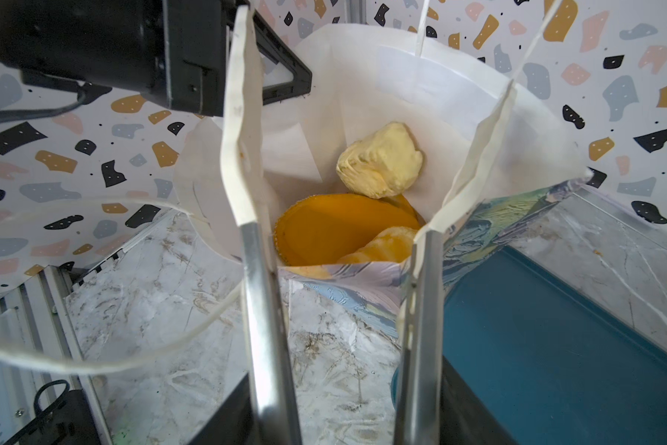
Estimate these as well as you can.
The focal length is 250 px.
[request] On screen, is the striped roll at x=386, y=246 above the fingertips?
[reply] yes
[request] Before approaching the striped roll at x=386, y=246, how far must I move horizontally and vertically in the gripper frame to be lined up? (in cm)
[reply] right 3.2 centimeters, down 2.9 centimeters
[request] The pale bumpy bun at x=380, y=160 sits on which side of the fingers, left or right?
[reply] right
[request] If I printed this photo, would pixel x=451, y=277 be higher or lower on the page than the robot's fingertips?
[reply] higher
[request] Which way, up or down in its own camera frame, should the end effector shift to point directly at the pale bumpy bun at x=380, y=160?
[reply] up
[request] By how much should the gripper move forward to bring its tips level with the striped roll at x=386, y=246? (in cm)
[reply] 12.1 centimeters
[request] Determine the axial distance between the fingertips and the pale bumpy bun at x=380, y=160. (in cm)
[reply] 15.7 centimeters
